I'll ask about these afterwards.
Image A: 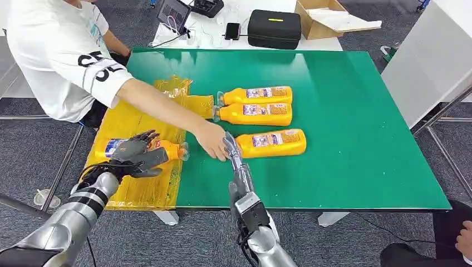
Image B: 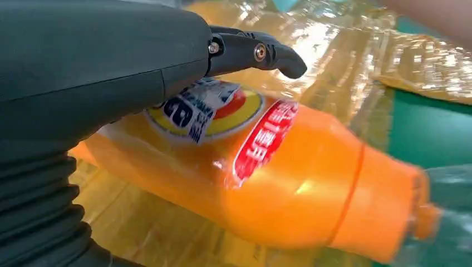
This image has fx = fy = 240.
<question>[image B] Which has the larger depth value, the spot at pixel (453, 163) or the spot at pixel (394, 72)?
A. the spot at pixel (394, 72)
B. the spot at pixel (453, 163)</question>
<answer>A. the spot at pixel (394, 72)</answer>
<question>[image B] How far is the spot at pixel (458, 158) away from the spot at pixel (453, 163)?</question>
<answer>0.8 centimeters.</answer>
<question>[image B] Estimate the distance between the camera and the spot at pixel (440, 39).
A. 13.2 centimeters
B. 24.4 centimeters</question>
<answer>B. 24.4 centimeters</answer>
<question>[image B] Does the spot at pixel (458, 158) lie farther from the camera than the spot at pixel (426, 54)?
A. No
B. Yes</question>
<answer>A. No</answer>
